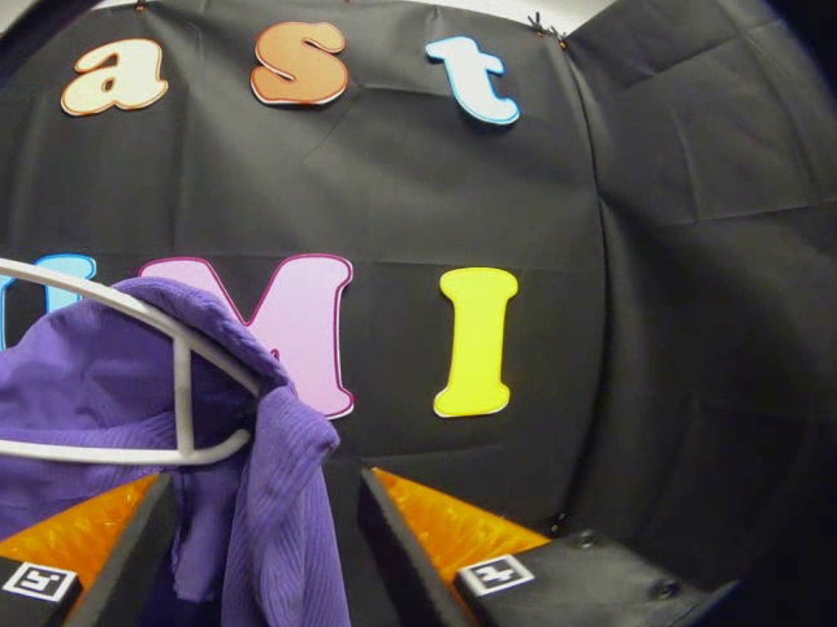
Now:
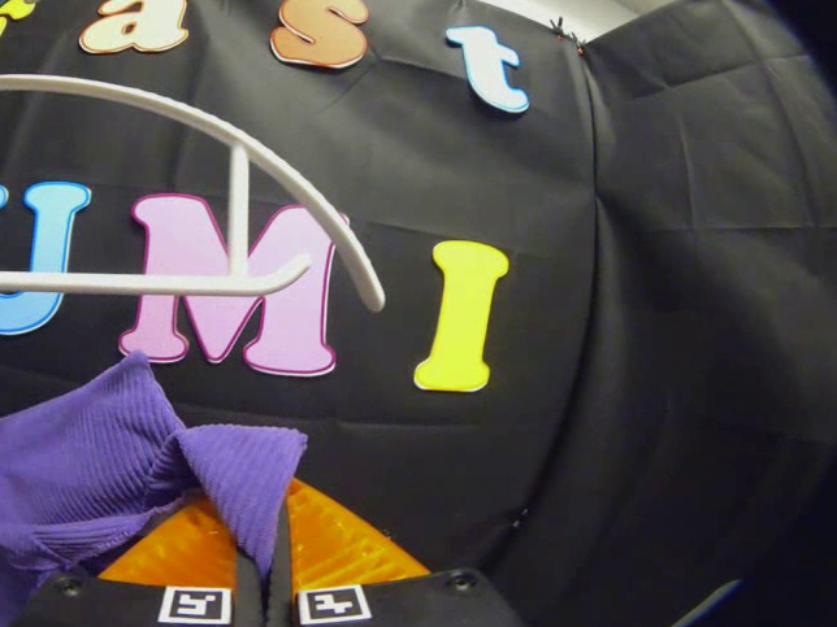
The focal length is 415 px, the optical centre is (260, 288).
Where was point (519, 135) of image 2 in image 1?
[514, 147]
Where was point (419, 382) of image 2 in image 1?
[439, 411]
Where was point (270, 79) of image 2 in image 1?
[256, 124]
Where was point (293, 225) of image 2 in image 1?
[296, 277]
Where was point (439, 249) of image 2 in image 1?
[447, 279]
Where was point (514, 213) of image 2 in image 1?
[518, 230]
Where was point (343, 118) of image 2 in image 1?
[335, 156]
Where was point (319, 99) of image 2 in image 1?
[308, 139]
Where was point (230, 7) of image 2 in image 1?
[206, 50]
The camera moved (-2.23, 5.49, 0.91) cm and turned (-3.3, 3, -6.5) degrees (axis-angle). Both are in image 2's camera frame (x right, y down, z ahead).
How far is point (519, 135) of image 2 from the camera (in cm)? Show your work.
Match in image 1: (514, 147)
Lens distortion: too large to triangulate
Estimated depth: about 67.8 cm
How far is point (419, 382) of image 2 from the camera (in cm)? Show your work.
Match in image 1: (439, 411)
Lens distortion: too large to triangulate
Estimated depth: about 64.5 cm
